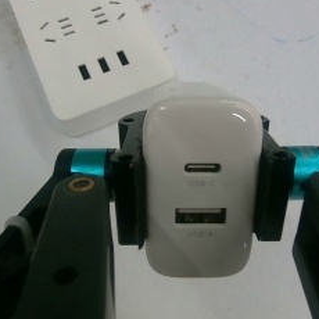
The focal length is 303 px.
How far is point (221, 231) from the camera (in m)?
0.09
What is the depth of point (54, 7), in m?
0.22
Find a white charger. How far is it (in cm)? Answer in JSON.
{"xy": [201, 187], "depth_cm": 9.0}
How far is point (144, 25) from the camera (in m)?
0.22
